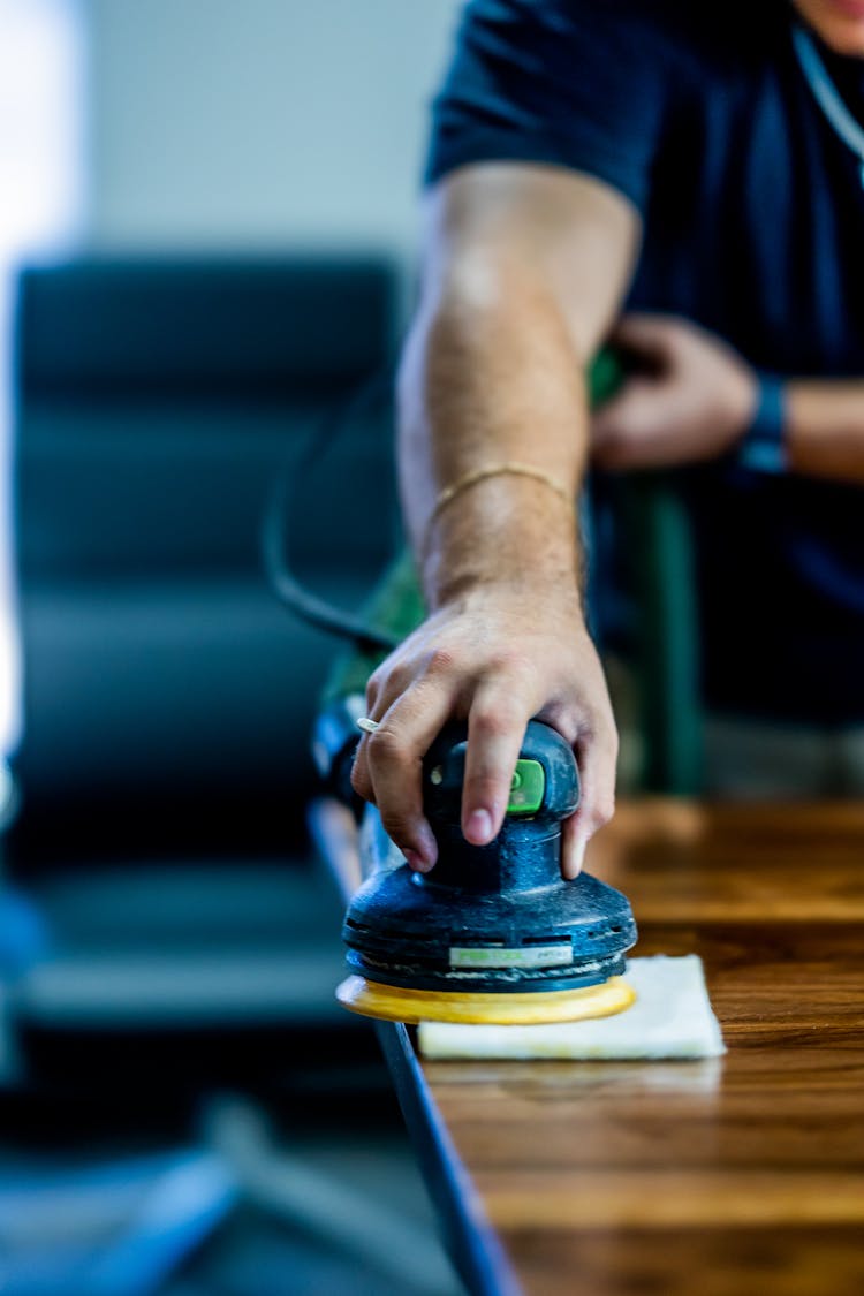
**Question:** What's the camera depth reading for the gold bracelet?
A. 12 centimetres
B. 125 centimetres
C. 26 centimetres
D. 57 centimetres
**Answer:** B

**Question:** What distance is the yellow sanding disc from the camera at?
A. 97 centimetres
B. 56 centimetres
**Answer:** A

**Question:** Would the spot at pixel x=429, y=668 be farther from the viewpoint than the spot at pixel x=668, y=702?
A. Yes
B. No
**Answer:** B

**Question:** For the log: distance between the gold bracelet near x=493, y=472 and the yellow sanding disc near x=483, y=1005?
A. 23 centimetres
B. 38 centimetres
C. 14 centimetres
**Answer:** B

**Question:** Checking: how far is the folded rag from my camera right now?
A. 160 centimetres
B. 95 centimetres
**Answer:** B

